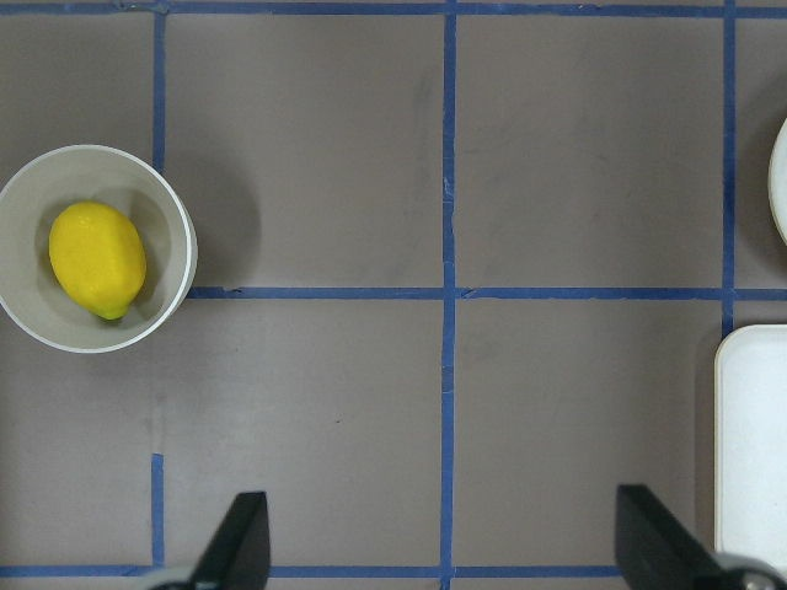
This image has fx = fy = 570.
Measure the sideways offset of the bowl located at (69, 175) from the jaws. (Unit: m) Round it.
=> left: 0.26 meters
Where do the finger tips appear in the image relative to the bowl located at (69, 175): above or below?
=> below
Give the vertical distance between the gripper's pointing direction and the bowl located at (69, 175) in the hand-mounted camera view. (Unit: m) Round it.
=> up: 0.12 meters
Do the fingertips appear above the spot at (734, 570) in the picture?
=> yes
